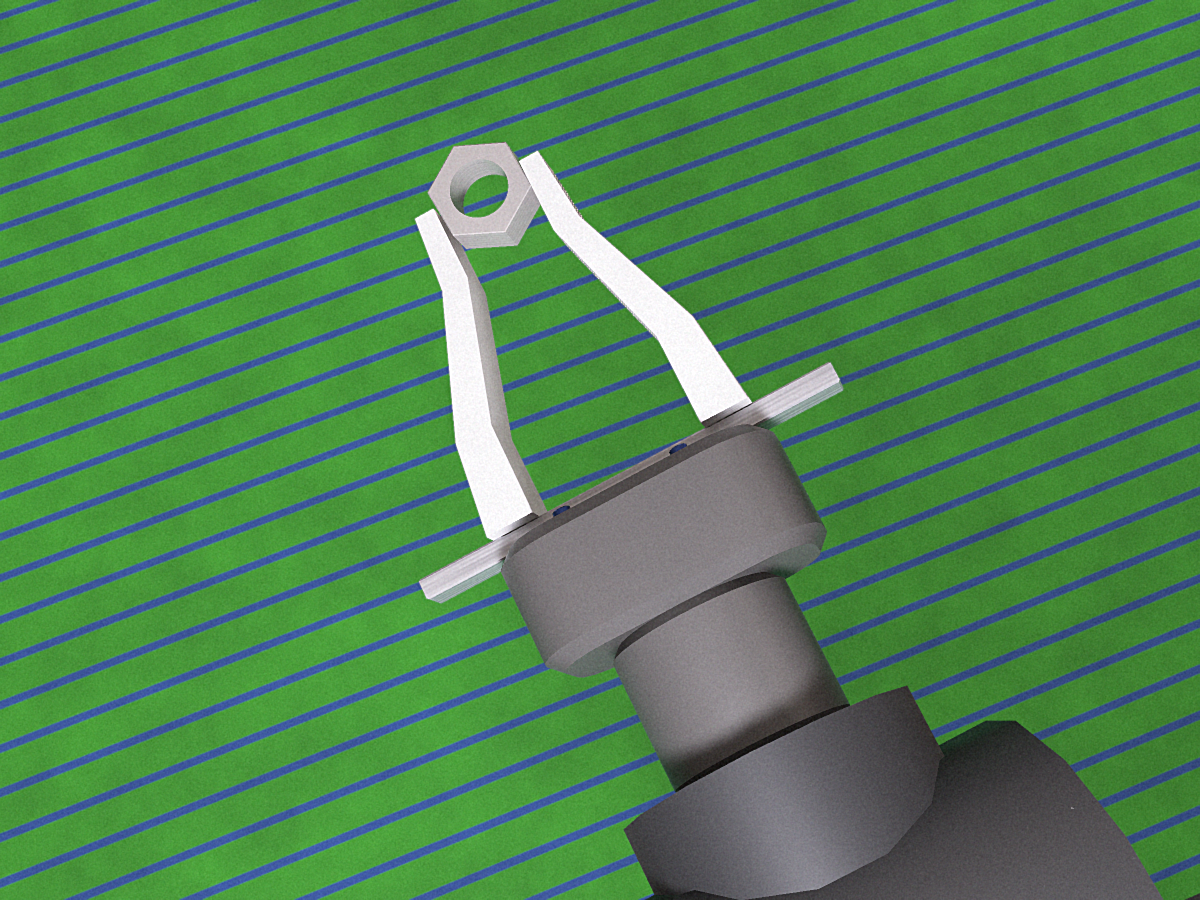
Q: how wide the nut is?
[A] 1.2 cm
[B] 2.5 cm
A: [B]
